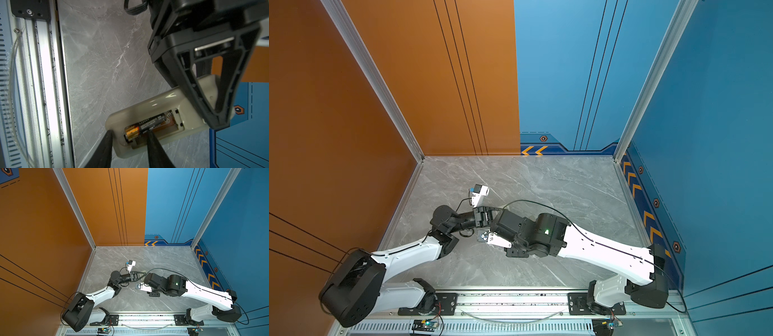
Aligning the TCP with the battery at pixel x=151, y=122 requires a shift to the right.
Seen from the gripper's frame, the fingertips reach the remote control at pixel x=152, y=104 by moving 2.4 cm to the right, 2.3 cm up and 1.5 cm forward.
The forward offset of the battery at pixel x=151, y=122 from the gripper's fingertips along the tool axis is 0.6 cm.
